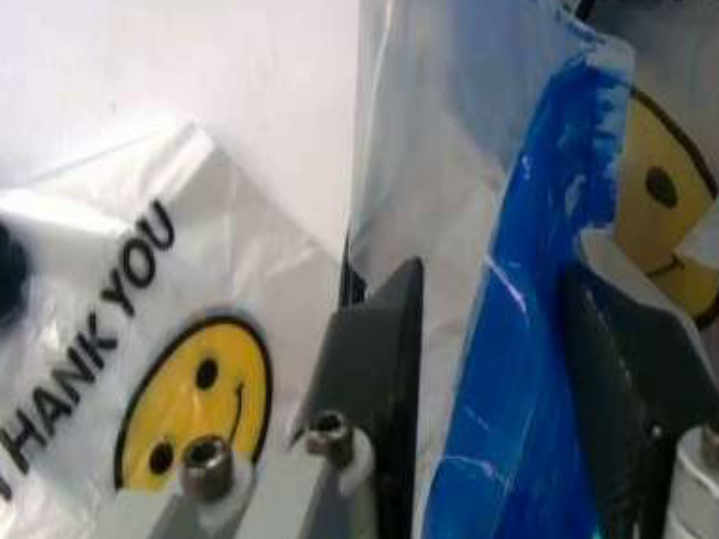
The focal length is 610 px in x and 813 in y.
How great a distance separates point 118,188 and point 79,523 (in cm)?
17.3

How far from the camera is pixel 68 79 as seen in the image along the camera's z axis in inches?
18.84

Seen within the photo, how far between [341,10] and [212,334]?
0.899 ft

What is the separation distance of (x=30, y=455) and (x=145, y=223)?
0.132 metres

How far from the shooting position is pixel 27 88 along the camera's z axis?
466mm

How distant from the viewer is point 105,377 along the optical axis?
0.427m

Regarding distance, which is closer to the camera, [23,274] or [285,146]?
[23,274]

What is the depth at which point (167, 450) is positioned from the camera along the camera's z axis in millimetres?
420

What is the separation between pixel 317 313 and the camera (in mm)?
488

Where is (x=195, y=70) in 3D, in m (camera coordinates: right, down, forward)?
(-0.129, -0.120, 0.520)

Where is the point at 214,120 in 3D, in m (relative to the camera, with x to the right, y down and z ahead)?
(-0.114, -0.089, 0.515)

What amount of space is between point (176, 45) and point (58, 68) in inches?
3.37

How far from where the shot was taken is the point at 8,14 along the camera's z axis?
474mm

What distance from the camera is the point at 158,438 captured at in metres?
0.421

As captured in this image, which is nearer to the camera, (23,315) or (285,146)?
(23,315)

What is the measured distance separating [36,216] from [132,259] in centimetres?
6.4

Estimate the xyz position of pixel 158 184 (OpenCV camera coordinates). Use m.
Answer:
(-0.142, -0.045, 0.463)

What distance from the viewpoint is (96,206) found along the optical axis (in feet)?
1.471

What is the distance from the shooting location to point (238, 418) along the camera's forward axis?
0.445 metres

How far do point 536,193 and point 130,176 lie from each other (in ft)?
1.277
